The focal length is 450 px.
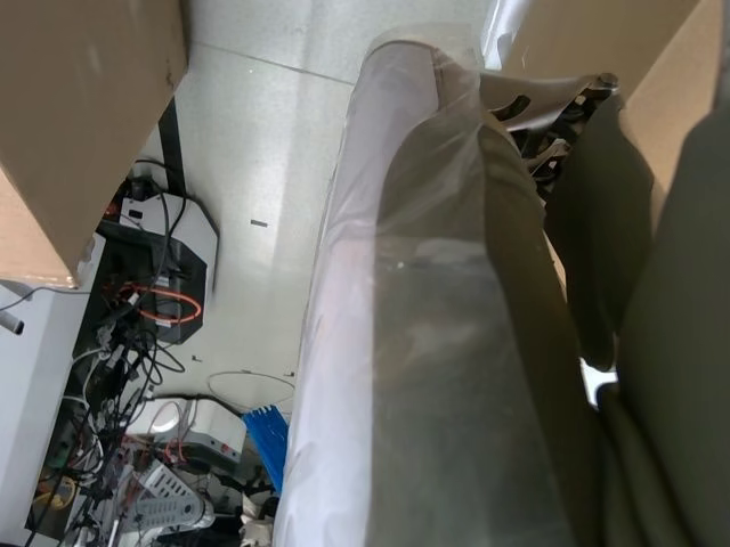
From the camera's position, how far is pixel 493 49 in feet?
2.10
